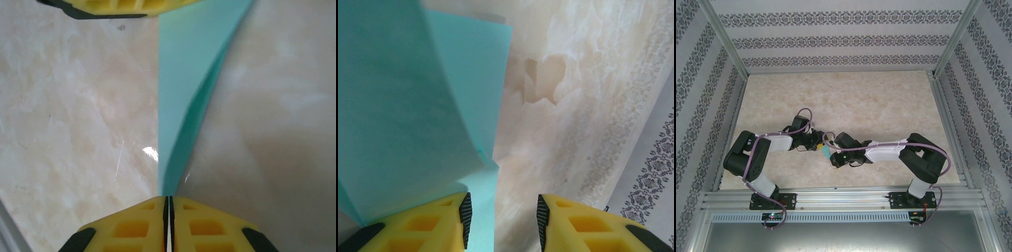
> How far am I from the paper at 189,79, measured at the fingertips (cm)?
Close to 6.0 centimetres.
